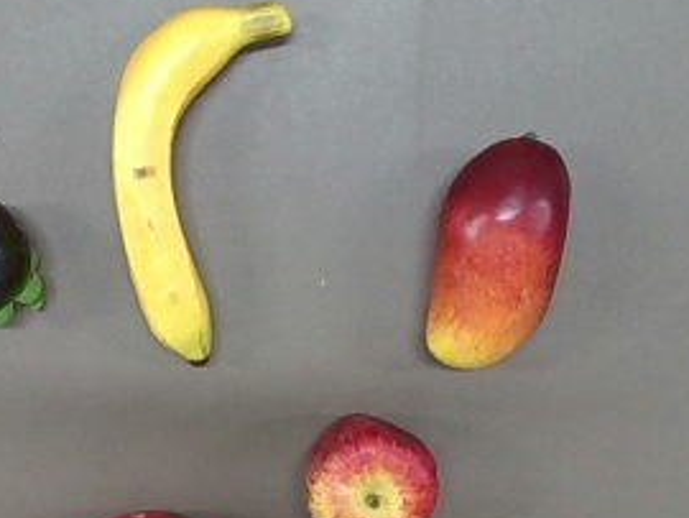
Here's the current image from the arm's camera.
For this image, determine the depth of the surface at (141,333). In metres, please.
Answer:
around 0.545 m
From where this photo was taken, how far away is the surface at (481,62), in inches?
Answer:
around 21.4 in
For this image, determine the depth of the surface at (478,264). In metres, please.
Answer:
around 0.502 m
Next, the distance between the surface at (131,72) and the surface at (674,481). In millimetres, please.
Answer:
around 375 mm
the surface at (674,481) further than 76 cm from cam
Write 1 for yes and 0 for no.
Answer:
0
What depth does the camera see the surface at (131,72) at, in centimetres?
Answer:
around 49.8 cm
